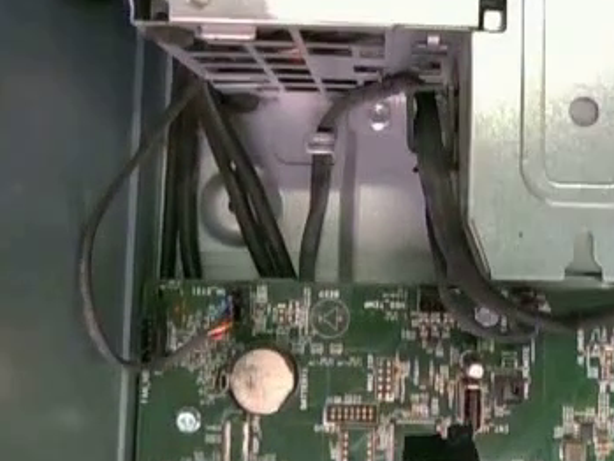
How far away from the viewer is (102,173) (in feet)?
0.667

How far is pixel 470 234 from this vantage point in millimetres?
148

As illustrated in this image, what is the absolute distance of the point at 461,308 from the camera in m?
0.221

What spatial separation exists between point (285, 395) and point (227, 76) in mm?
99

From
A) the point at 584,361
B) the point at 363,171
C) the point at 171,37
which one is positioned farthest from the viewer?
the point at 363,171

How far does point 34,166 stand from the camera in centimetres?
16.7

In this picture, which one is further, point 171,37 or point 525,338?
point 525,338

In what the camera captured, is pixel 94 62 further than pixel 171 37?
Yes

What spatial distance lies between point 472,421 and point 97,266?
11.8cm

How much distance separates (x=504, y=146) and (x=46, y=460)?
0.132 metres

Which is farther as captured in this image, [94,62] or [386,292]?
[386,292]

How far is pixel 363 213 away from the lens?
0.241 m

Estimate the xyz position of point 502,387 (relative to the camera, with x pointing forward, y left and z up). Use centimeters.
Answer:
(22.2, -6.3, -5.0)

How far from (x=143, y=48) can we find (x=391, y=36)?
0.100m

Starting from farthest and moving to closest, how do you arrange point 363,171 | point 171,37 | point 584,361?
point 363,171, point 584,361, point 171,37

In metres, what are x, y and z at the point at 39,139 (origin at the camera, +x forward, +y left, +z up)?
(0.169, 0.061, 0.021)

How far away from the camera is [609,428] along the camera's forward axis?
219mm

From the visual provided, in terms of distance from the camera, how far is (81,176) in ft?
0.629

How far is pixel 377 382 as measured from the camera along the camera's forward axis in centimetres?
22.7

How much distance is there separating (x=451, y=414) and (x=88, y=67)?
0.491ft

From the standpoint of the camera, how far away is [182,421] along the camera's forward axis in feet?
0.762

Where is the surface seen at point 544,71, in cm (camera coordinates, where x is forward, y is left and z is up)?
(14.1, -5.0, 3.4)

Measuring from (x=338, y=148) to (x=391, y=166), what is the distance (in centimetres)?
1.9
